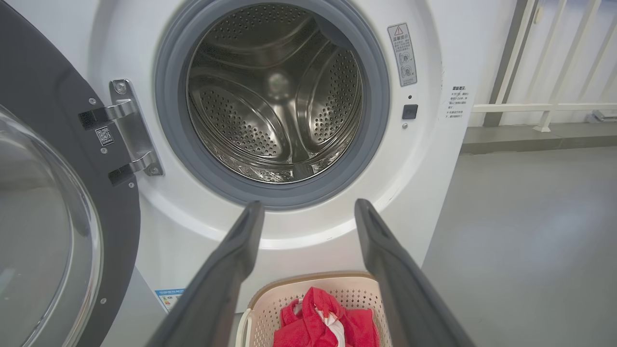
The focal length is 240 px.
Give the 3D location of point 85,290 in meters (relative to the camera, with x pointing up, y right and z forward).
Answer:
(-0.104, -0.223, 0.221)

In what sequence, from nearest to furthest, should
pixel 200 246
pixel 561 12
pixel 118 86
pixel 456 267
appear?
pixel 118 86, pixel 200 246, pixel 456 267, pixel 561 12

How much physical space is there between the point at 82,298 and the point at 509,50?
195.9cm

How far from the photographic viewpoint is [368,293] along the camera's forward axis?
53.0 cm

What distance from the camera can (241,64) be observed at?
0.647 meters

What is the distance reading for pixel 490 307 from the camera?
602mm

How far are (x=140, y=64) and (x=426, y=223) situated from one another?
1.850ft

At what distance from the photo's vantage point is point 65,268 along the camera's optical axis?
246 millimetres

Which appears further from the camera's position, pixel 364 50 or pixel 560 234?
pixel 560 234

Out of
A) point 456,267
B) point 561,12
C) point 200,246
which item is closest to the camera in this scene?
point 200,246

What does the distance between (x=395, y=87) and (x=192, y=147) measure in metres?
0.337

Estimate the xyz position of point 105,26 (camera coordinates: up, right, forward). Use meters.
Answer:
(0.201, -0.257, 0.277)

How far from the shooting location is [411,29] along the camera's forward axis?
12.71 inches

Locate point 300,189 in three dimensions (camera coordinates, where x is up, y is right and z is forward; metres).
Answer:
(-0.007, -0.019, 0.459)

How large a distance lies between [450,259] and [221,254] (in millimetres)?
850

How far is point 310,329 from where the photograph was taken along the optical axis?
433 millimetres

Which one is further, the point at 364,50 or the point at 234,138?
the point at 234,138

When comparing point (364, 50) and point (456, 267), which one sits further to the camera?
point (456, 267)

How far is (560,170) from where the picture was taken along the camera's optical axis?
1227 millimetres

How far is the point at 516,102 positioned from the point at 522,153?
33.2 cm

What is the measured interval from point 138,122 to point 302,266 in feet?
1.312

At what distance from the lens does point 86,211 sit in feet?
0.704

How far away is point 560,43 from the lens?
4.075ft
